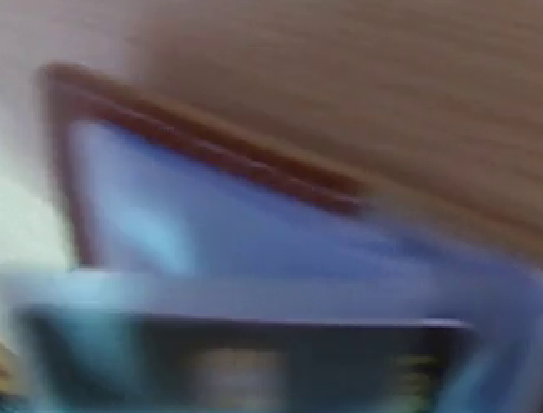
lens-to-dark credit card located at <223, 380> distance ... 8 centimeters
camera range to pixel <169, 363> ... 8 centimeters
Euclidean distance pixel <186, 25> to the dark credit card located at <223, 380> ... 5 centimeters
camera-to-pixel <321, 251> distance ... 9 centimeters
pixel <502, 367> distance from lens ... 8 centimeters
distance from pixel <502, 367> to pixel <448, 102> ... 3 centimeters
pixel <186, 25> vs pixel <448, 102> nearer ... Pixel <448, 102>
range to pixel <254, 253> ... 10 centimeters
